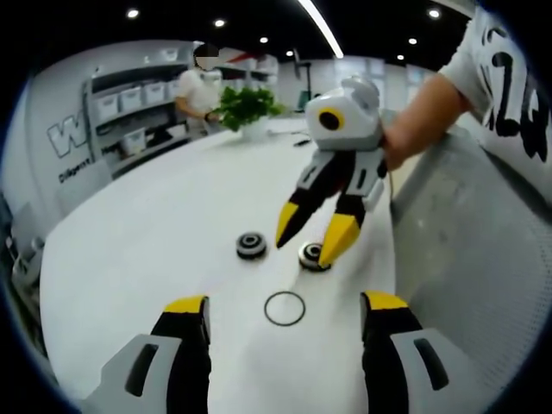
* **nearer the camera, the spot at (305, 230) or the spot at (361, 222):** The spot at (361, 222).
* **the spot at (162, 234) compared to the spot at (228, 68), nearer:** The spot at (162, 234).
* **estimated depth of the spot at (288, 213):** 192 mm.
